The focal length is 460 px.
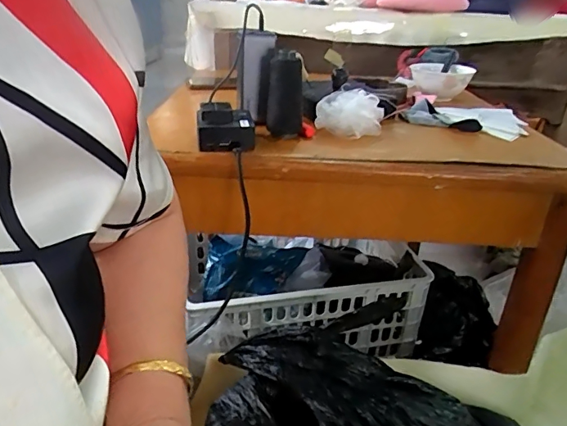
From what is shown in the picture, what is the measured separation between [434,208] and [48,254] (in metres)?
0.48

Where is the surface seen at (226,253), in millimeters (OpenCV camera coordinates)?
(-107, 75, 857)

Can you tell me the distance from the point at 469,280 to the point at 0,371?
102.4cm

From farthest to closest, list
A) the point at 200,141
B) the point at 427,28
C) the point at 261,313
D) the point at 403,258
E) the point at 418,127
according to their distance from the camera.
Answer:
the point at 427,28 > the point at 403,258 > the point at 261,313 > the point at 418,127 > the point at 200,141

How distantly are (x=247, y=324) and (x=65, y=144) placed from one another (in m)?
0.68

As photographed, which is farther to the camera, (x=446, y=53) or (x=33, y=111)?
(x=446, y=53)

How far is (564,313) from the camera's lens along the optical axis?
1109mm

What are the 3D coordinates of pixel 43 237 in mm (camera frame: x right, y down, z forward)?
(-100, 10, 192)

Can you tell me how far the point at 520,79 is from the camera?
1.08m

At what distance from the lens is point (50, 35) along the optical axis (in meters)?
0.20

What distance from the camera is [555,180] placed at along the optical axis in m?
0.56

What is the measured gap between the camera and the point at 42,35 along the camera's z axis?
0.19 meters

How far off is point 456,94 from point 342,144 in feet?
1.29

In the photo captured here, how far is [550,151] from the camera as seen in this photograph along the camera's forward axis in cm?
63.5

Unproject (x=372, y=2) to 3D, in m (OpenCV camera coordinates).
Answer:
(0.222, -0.524, 1.146)

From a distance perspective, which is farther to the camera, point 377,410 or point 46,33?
point 377,410

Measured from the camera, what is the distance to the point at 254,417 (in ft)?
1.87

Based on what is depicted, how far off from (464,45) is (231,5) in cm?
56.1

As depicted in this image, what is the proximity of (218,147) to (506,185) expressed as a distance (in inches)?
13.75

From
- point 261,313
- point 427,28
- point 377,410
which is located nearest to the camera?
point 377,410

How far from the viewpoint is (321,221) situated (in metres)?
0.61

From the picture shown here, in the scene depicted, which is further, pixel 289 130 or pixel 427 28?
pixel 427 28

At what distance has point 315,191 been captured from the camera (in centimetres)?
58.4
